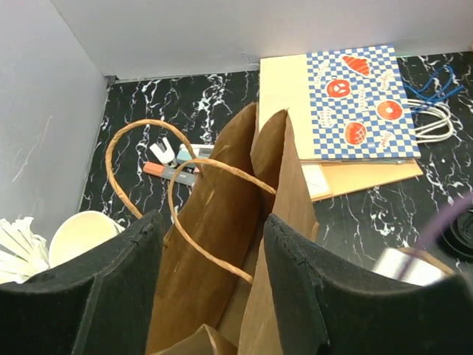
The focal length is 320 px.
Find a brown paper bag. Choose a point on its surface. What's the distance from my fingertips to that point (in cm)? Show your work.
Where the fingertips would meet: pixel (212, 218), depth ≈ 14.9 cm
Brown paper bag: pixel (202, 293), depth ≈ 38.6 cm
Forward = object depth − fingertip depth = 38.6 − 14.9 = 23.7 cm
Right of the fingertips ≈ -1.5 cm
Down from the fingertips ≈ 11.9 cm
Distance = √(forward² + right² + down²) = √(23.7² + (-1.5)² + 11.9²) = 26.6 cm
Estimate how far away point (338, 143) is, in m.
0.580
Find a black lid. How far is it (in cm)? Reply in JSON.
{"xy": [472, 239], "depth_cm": 46.9}
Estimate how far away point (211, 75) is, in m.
0.752
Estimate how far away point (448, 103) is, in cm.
60.8
